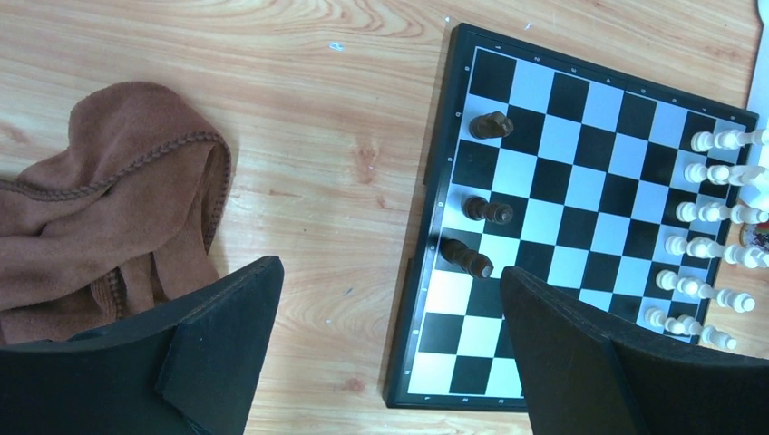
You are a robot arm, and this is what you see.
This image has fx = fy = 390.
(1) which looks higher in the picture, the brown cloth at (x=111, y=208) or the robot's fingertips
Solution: the brown cloth at (x=111, y=208)
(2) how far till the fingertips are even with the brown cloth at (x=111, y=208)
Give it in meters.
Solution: approx. 0.052 meters
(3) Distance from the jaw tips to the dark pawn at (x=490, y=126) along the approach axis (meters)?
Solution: approx. 0.125 meters
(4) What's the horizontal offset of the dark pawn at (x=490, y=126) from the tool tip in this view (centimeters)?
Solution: 6.1 centimeters right
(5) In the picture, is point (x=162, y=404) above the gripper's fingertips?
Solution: no
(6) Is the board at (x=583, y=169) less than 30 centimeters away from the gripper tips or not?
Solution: yes
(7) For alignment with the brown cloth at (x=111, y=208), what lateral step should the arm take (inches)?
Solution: 5.8 inches left
